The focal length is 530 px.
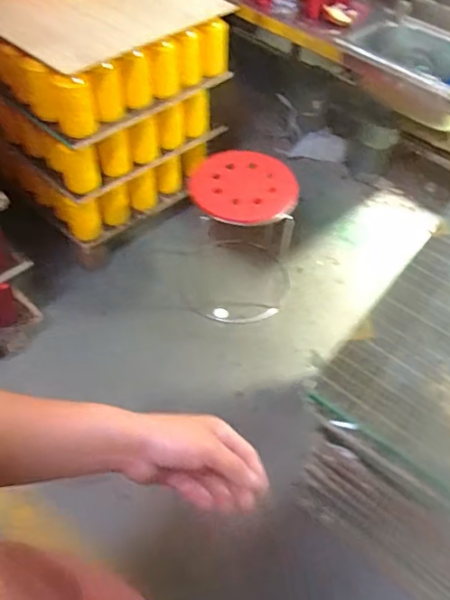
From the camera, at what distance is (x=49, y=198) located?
1.758 meters

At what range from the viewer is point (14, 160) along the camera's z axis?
1.720 meters

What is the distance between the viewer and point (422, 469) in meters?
0.770

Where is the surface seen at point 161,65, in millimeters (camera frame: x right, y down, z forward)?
(-173, -649, 1459)

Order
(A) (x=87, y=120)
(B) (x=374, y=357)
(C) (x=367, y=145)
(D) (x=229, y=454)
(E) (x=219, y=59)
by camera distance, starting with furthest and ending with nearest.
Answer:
(C) (x=367, y=145), (E) (x=219, y=59), (A) (x=87, y=120), (B) (x=374, y=357), (D) (x=229, y=454)

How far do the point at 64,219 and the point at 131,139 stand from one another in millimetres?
367

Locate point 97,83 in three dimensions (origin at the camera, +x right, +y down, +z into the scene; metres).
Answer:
(-0.328, -0.563, 1.389)

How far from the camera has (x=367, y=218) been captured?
2089 mm

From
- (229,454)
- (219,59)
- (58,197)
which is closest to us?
(229,454)

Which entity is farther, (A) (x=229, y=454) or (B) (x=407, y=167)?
(B) (x=407, y=167)

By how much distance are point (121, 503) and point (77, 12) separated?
1.308 meters

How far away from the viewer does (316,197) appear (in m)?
2.197

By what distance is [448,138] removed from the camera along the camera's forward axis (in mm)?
2234

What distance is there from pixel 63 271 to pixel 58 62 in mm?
718

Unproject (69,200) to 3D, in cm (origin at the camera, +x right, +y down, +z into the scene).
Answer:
(-47.7, -31.2, 168.3)

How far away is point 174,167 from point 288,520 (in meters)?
1.151

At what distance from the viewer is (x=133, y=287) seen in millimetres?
1785

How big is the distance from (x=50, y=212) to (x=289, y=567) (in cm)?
128.3

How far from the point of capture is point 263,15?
167.3 cm

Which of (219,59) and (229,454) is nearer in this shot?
(229,454)

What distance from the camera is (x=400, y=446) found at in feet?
2.574

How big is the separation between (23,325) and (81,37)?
2.603ft
